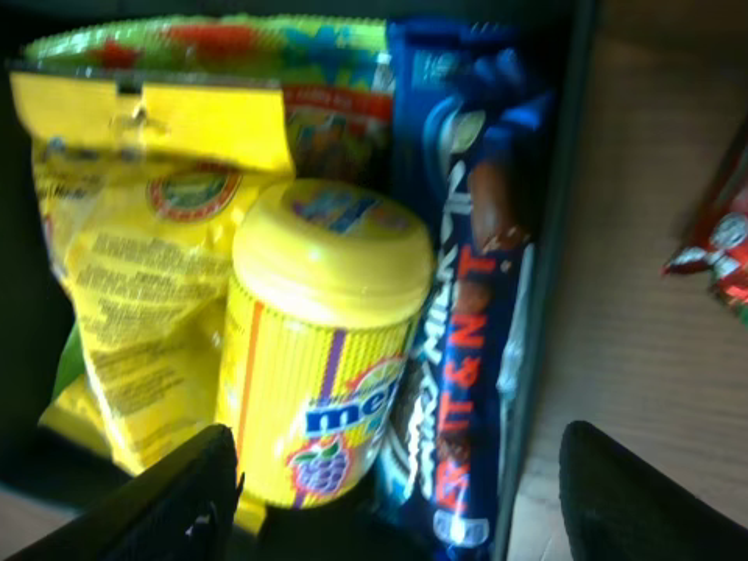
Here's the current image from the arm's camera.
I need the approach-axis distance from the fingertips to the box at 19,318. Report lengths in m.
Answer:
0.097 m.
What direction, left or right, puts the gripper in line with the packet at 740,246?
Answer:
Easy: right.
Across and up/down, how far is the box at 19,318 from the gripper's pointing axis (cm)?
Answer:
Shift 14.5 cm left and 2.4 cm down.
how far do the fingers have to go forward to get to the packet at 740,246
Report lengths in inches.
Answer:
2.6 in more.
